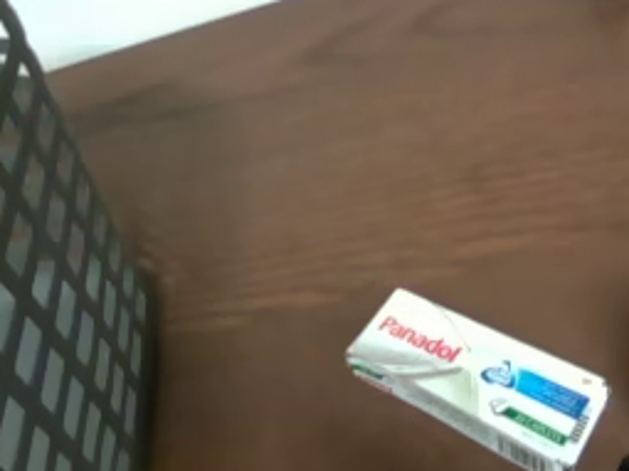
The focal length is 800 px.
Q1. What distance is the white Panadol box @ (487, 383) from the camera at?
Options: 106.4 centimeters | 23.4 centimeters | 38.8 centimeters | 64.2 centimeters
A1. 38.8 centimeters

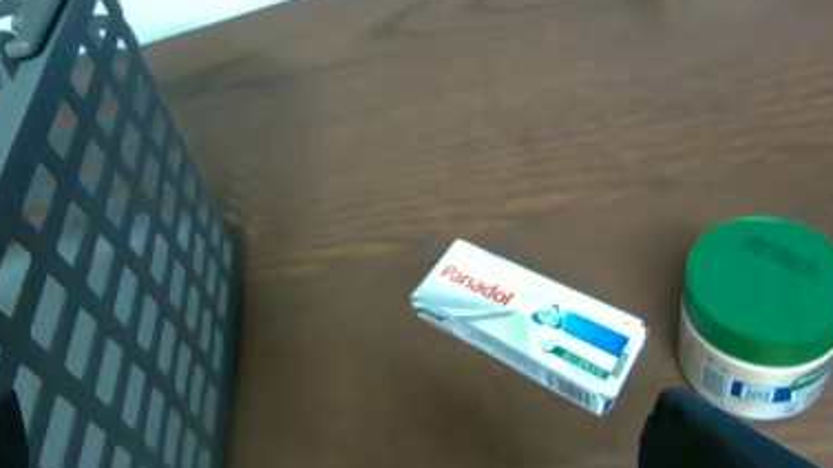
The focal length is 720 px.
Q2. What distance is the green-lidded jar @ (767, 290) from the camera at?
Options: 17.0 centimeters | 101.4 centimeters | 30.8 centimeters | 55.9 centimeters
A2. 30.8 centimeters

